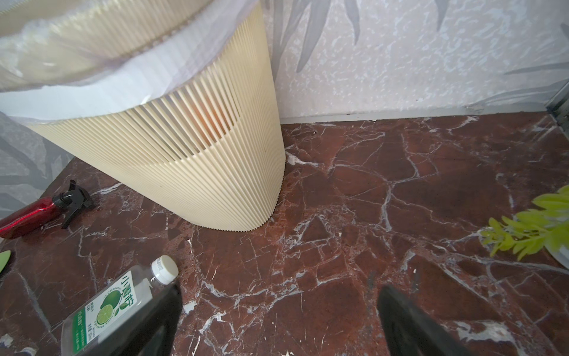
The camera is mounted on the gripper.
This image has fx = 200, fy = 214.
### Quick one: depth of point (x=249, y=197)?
27.6 centimetres.

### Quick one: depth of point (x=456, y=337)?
22.5 centimetres.

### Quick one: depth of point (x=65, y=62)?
10.2 centimetres.

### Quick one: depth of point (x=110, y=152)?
17.3 centimetres.

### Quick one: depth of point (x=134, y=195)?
45.6 centimetres.

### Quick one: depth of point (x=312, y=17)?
34.2 centimetres.

